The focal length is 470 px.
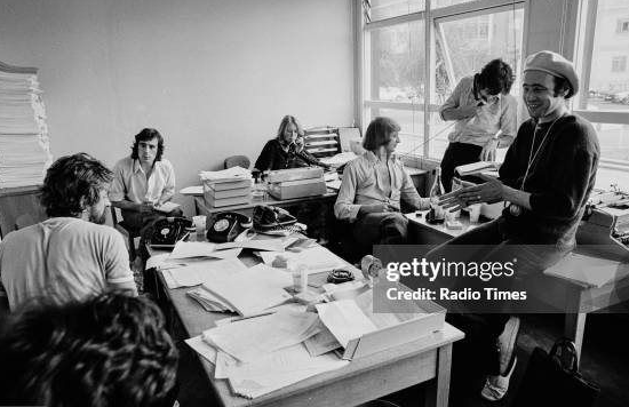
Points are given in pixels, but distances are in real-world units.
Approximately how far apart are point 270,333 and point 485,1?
3.56 metres

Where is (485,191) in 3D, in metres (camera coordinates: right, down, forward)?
(0.80, -0.06, 2.19)

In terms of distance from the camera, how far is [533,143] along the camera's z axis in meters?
2.18

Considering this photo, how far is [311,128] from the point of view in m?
5.50

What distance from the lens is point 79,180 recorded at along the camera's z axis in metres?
1.72

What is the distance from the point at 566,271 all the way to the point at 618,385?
0.73 metres

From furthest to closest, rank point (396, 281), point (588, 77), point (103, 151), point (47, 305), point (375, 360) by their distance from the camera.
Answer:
1. point (103, 151)
2. point (588, 77)
3. point (396, 281)
4. point (375, 360)
5. point (47, 305)

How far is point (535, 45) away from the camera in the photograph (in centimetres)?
341

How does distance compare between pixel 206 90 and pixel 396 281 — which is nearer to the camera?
pixel 396 281

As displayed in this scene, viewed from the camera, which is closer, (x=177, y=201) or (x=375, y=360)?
(x=375, y=360)

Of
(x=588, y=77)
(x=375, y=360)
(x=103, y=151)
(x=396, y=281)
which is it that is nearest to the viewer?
(x=375, y=360)

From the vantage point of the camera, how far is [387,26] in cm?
520

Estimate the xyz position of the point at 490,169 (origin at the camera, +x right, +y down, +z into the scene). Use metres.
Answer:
(1.06, -0.20, 2.83)

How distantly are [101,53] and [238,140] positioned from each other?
1607mm

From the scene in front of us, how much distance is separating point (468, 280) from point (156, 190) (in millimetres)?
2463

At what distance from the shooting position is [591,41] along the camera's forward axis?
317 cm

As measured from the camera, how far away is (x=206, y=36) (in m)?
4.94

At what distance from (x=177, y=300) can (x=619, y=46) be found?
3131 mm

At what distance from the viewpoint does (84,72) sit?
4.51 m

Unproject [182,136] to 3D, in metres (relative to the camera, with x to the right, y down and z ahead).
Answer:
(-1.42, -0.72, 5.02)

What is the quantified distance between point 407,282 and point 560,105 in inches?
57.2

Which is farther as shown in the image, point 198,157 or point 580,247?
point 198,157

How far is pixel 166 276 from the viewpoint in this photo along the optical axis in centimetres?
203
